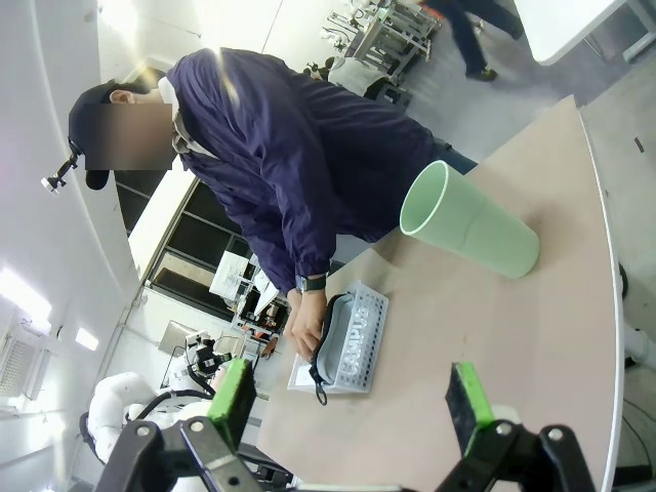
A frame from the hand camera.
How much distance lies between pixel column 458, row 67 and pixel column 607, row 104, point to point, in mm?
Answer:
About 2079 millimetres.
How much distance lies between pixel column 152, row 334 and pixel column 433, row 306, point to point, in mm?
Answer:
About 5792 millimetres.
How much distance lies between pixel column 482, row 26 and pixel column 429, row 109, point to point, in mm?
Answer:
About 1001 millimetres.
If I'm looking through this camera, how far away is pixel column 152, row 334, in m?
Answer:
About 5.377 metres.
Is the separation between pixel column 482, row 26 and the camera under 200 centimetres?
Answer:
No.
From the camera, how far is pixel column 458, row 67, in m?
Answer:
About 2.997 metres.
